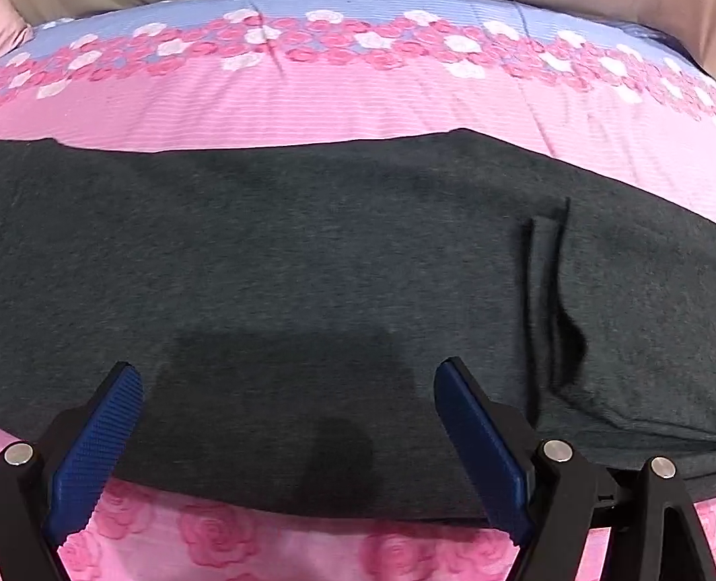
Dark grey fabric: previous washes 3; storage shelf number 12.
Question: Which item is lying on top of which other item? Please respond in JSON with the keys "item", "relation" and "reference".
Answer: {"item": "dark grey cloth", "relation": "on", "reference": "pink floral bedsheet"}

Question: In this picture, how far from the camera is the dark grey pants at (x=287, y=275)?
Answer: 18.0 centimetres

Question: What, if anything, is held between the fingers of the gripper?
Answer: Nothing

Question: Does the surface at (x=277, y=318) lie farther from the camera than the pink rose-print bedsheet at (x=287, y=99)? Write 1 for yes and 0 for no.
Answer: 0

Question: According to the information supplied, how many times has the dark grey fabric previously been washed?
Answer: The dark grey fabric has previously been washed 3 times.

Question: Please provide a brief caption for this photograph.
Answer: Dark fabric on a floral bedsheet

